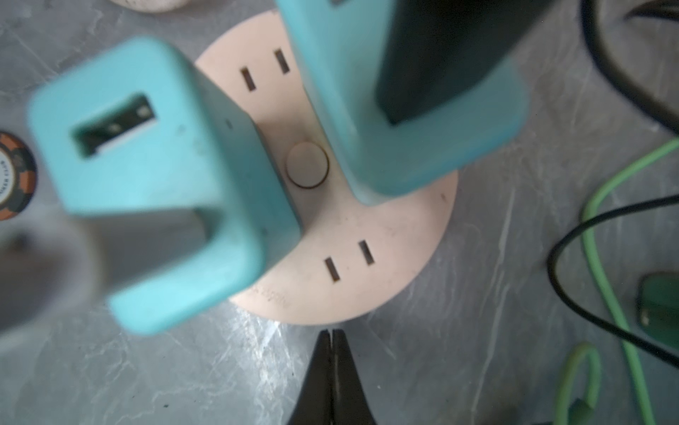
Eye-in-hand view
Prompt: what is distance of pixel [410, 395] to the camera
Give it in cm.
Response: 11.2 cm

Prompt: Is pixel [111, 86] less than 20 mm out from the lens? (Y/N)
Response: N

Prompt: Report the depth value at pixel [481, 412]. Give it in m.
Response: 0.111 m

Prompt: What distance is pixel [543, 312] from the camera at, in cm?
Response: 10.9 cm

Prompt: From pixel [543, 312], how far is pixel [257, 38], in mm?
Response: 158 mm

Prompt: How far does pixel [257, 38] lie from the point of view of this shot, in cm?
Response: 7.8 cm

